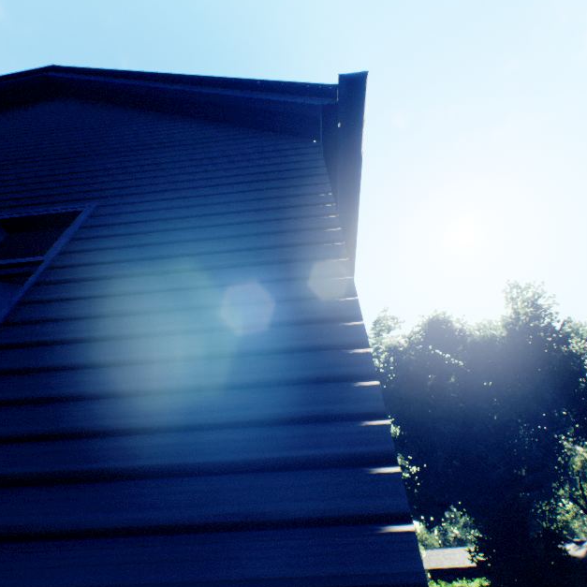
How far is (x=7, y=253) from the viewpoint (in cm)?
714

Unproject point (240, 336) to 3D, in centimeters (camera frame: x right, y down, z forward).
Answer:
(-27, 22, 154)

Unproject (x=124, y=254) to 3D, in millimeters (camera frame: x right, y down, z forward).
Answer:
(-1212, -281, 2146)

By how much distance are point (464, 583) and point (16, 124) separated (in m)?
53.4

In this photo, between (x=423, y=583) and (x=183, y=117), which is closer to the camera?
(x=423, y=583)

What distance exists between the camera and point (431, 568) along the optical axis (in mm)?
42139

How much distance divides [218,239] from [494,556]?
39.1 m

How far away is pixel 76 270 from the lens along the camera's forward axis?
2069 millimetres

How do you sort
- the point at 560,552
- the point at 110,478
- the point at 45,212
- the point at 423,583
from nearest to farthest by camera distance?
the point at 423,583 < the point at 110,478 < the point at 45,212 < the point at 560,552

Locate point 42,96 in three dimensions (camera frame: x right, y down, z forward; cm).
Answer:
(-521, -408, 621)

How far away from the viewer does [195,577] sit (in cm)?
93

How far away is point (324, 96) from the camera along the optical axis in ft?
9.63

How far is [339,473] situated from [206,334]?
90 cm

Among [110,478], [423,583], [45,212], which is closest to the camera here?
[423,583]

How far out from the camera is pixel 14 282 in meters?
9.78

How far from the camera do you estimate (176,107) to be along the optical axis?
4389 mm

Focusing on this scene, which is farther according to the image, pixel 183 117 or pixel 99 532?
pixel 183 117

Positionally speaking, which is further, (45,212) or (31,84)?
(31,84)

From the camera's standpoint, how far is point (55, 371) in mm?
1504

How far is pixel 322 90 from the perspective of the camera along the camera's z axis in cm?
291

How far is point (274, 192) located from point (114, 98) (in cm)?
477

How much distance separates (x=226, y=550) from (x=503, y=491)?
126 ft

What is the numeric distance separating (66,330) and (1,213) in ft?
6.50
